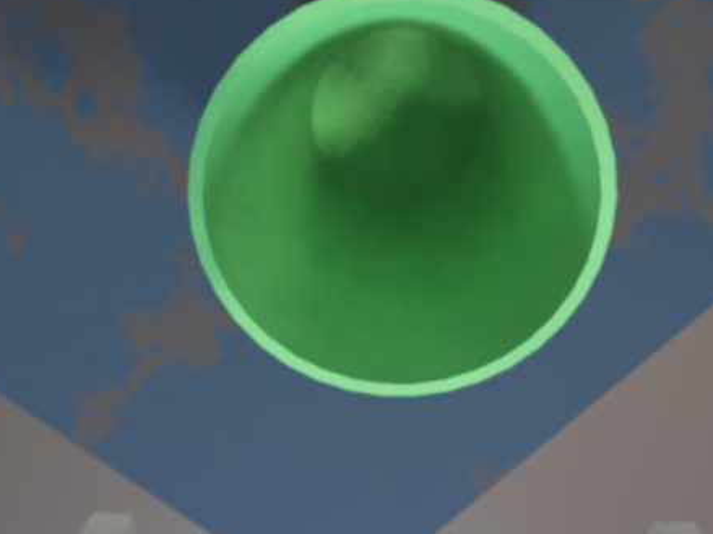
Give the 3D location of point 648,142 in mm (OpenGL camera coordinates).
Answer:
(99, 42, -260)

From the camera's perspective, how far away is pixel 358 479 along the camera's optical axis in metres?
0.318

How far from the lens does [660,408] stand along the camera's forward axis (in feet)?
0.982

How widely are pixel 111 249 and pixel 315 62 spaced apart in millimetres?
112

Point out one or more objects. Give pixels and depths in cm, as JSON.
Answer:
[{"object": "cup", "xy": [401, 189], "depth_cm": 26.6}]

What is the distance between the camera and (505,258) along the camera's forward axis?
8.01 inches

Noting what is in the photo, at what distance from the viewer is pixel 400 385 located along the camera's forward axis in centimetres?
17.9

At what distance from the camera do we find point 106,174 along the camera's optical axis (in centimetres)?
27.3

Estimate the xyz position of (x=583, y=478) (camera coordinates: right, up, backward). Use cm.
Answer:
(9.5, -8.8, -31.3)

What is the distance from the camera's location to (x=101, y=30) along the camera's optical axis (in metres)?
0.255

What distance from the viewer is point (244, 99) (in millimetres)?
170

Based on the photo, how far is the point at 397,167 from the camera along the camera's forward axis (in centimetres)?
26.4
